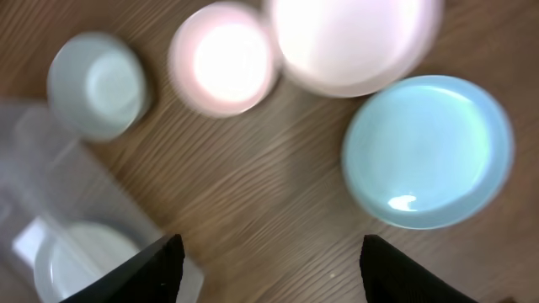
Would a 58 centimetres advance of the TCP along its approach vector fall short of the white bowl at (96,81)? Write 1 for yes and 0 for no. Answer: 0
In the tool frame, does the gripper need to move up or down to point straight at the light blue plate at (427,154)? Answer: down
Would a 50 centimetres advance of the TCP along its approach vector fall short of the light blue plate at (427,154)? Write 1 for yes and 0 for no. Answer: 0
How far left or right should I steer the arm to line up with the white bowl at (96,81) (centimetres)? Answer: 24 to the left
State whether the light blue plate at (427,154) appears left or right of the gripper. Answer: right
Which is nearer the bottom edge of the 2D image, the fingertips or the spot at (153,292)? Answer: the spot at (153,292)
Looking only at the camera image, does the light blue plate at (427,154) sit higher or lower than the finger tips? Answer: higher
